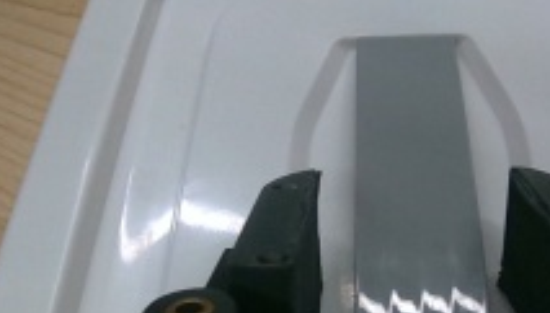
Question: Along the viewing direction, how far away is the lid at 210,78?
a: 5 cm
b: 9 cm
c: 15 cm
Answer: c

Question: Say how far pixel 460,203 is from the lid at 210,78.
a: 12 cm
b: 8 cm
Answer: b

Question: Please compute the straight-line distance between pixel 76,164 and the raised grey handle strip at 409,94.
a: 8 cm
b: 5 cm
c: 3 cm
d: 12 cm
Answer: a

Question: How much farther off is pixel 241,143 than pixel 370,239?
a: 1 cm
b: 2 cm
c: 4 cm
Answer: c

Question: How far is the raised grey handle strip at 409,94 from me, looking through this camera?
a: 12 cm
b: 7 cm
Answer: a

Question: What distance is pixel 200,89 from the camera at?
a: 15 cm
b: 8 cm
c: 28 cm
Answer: a

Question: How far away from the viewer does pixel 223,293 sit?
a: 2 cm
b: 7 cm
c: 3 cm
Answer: b

